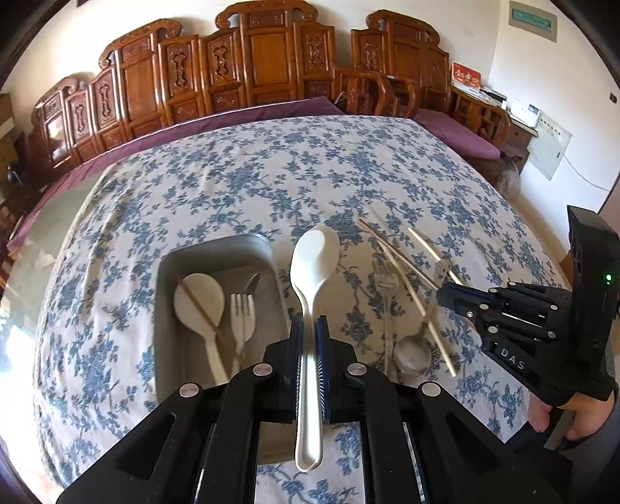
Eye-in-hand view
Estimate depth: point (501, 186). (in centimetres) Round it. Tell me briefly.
121cm or so.
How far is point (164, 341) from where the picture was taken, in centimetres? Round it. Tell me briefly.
The camera is 18cm from point (164, 341).
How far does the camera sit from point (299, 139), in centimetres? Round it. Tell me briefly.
I'd estimate 49cm.
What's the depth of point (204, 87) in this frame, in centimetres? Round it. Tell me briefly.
88cm, roughly.
